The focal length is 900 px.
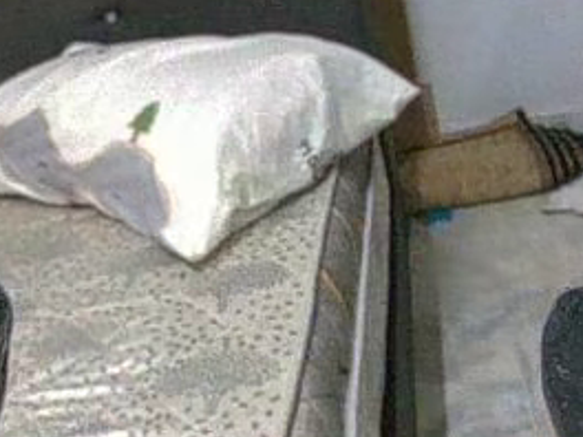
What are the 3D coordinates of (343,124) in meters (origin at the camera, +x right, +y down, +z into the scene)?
(0.060, -0.112, 1.093)

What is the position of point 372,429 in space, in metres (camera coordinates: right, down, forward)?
(0.075, 0.198, 0.847)

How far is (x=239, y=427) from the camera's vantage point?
2.331 ft

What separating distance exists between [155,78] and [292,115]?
7.06 inches

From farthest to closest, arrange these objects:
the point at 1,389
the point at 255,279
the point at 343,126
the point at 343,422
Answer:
the point at 343,126 > the point at 255,279 > the point at 343,422 > the point at 1,389

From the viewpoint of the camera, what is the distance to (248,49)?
110.8 centimetres

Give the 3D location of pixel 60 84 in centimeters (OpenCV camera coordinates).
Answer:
(-30.7, -17.7, 118.3)

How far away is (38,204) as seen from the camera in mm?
1264

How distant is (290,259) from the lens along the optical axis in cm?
92.9

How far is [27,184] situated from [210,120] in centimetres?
35.5

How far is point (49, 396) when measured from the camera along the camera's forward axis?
809 mm

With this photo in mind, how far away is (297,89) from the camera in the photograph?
42.08 inches

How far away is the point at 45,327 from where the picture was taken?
3.040 ft

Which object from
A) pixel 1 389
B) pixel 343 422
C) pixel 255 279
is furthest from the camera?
pixel 255 279

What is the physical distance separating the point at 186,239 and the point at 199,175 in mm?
75

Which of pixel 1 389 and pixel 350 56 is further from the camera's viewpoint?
pixel 350 56

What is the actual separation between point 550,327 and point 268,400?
0.639 m

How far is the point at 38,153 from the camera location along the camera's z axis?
3.885 feet

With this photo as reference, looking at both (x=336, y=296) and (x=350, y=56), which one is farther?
(x=350, y=56)

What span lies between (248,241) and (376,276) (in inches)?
6.38

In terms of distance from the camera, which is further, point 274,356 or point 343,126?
point 343,126

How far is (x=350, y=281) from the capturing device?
931 mm

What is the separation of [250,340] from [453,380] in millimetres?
615
